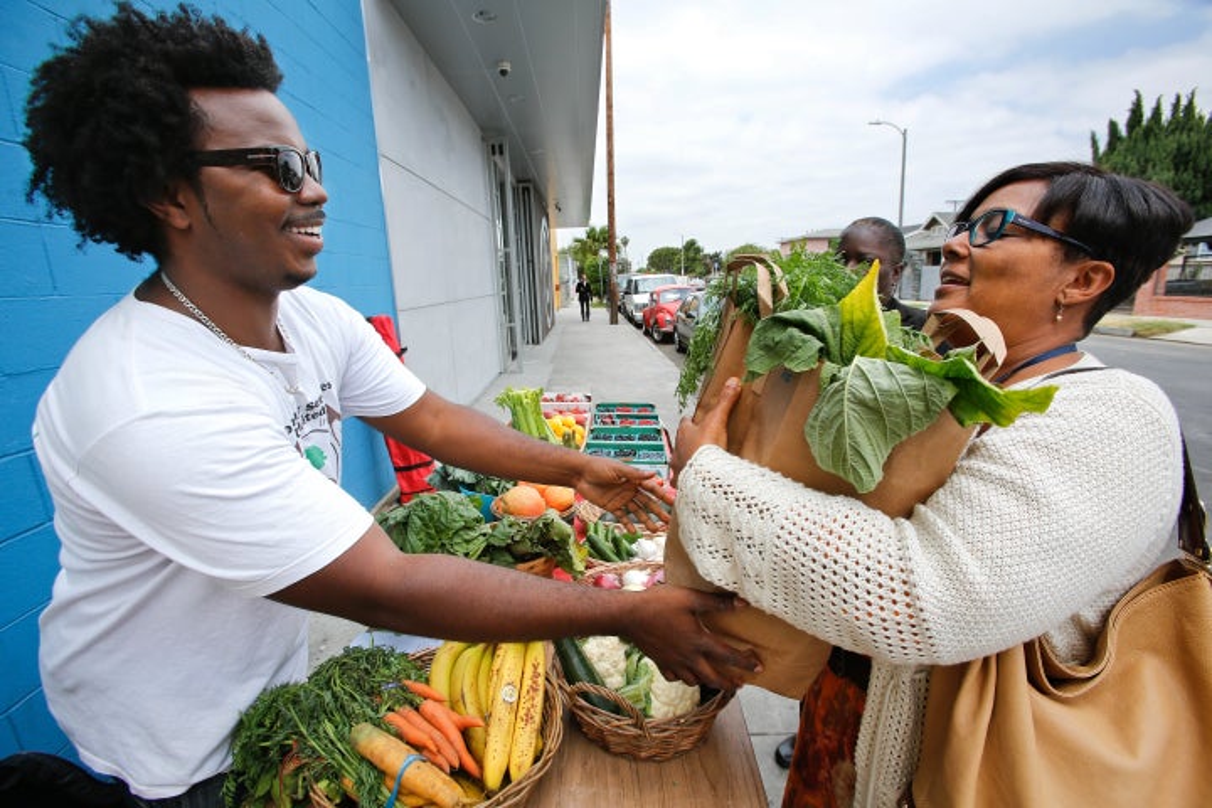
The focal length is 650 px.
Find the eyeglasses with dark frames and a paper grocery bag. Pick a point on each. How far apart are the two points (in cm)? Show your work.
Eyeglasses with dark frames: at (999, 226), depth ~ 73.6 cm
Paper grocery bag: at (753, 630), depth ~ 68.1 cm
Difference across the image ~ 52.3 cm
Depth difference = 73.6 - 68.1 = 5.5 cm
Distance = sqrt(difference across the image**2 + depth difference**2) = sqrt(52.3**2 + 5.5**2) = 52.6 cm
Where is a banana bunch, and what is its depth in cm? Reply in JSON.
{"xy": [495, 701], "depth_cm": 75.4}
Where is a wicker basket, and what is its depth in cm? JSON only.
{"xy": [632, 719], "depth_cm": 79.2}
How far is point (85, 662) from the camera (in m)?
0.67
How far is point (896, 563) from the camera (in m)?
0.55
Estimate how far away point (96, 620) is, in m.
0.67
